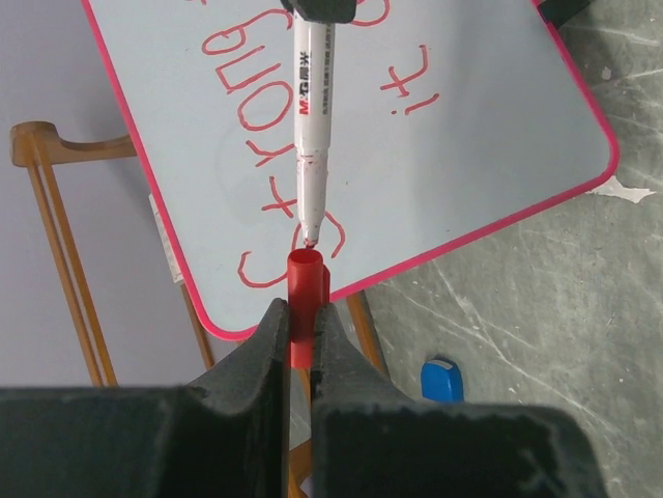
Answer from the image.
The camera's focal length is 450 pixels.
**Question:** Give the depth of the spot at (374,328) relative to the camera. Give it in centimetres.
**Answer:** I'd say 56.6 cm.

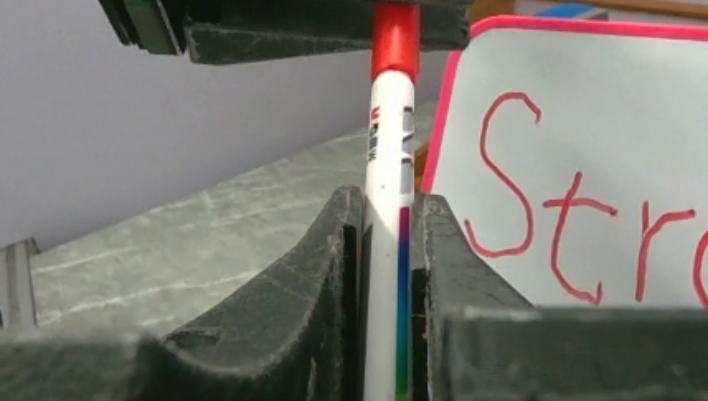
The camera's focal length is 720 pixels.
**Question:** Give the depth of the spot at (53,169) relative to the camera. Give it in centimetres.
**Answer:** I'd say 74.9 cm.

